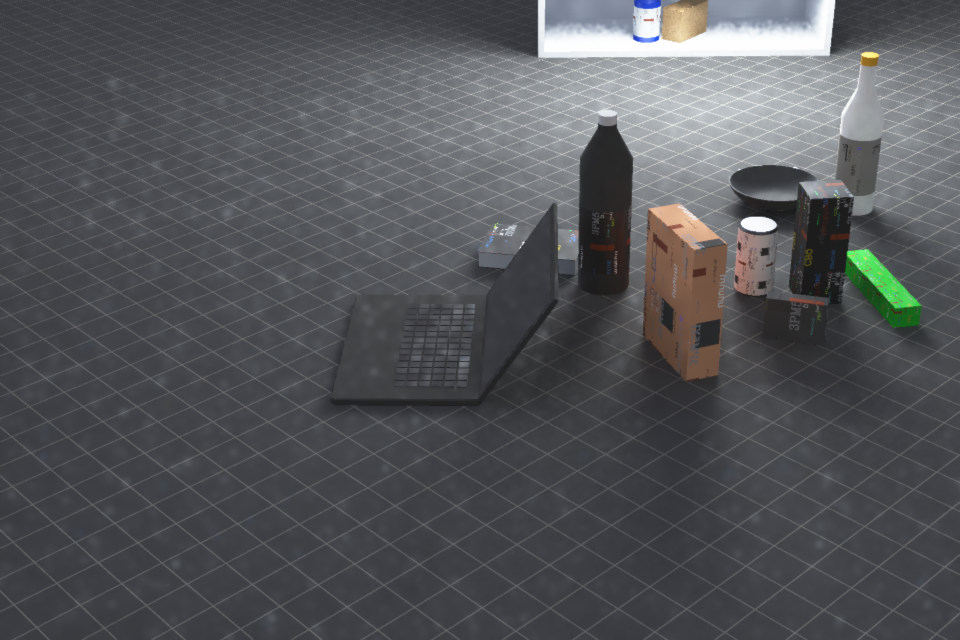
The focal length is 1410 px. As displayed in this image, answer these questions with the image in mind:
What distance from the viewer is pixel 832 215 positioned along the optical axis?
7.471ft

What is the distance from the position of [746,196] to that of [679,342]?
604 millimetres

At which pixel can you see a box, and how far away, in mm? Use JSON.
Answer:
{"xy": [882, 289], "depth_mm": 2321}

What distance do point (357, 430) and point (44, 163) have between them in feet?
4.172

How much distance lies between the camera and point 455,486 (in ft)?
6.314

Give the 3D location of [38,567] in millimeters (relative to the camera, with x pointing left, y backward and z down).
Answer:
(560, -1789, 314)

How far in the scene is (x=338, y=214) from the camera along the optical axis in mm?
2711

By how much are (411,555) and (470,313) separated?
2.032 ft

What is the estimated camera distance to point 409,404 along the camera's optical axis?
210.3 centimetres

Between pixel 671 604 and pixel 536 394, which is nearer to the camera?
pixel 671 604

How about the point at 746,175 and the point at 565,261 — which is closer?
the point at 565,261

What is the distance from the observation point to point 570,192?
278.1cm

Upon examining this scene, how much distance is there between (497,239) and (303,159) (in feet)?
2.021

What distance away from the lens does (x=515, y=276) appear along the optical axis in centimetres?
227.0

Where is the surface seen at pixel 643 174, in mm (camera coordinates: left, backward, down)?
(-330, -2852, -294)

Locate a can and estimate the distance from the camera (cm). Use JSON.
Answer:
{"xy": [756, 256], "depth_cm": 234.5}

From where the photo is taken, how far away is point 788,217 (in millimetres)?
2660

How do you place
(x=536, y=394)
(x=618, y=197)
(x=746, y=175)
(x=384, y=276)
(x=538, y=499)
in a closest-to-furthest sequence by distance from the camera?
1. (x=538, y=499)
2. (x=536, y=394)
3. (x=618, y=197)
4. (x=384, y=276)
5. (x=746, y=175)

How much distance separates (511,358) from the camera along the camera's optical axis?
2057mm
